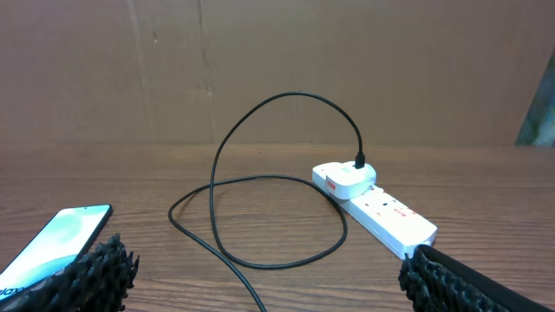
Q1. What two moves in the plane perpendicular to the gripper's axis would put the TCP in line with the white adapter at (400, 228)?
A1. Right: 0.148 m, down: 0.147 m

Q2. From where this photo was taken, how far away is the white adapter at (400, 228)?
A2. 0.334 m

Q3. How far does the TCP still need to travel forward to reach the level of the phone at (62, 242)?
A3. 0.199 m

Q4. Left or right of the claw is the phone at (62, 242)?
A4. Left

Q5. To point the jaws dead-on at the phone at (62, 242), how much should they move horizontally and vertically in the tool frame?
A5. Left: 0.268 m, down: 0.175 m

